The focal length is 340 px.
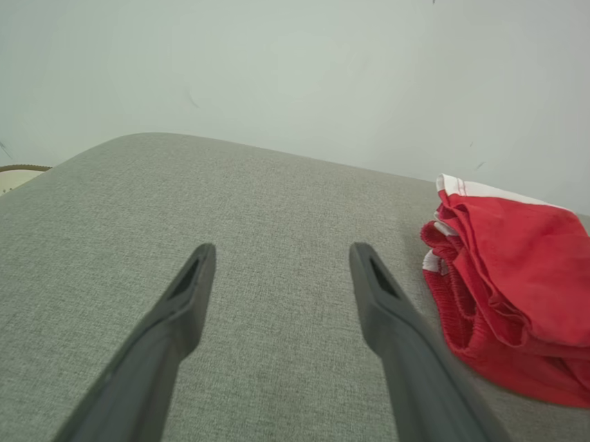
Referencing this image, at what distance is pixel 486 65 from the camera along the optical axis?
53.4 centimetres

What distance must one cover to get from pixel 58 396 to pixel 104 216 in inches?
6.00

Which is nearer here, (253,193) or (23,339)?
(23,339)

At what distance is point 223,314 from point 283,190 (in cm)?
16.6

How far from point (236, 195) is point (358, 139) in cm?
34.9

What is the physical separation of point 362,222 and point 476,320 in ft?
0.444

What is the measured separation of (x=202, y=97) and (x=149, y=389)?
60.2 centimetres

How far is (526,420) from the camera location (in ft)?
0.610

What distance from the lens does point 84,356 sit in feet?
0.569

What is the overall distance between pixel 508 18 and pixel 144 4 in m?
0.564

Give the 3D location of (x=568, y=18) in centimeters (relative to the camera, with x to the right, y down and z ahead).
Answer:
(40.3, -29.9, 49.5)

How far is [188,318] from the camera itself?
0.256 ft

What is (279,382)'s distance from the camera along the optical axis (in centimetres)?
18.0

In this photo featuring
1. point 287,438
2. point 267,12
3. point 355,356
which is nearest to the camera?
point 287,438

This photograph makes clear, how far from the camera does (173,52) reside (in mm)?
558

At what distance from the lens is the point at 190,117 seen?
0.607 meters

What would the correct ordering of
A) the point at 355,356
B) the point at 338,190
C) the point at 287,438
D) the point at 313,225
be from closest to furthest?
1. the point at 287,438
2. the point at 355,356
3. the point at 313,225
4. the point at 338,190

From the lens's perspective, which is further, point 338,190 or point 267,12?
point 267,12

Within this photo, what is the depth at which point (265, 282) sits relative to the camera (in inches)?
9.16

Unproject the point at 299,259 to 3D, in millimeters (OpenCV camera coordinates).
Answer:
(2, 29, 256)

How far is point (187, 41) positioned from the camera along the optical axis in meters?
0.549

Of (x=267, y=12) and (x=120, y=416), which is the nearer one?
(x=120, y=416)

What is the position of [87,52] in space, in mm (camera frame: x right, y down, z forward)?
(-368, -300, 567)
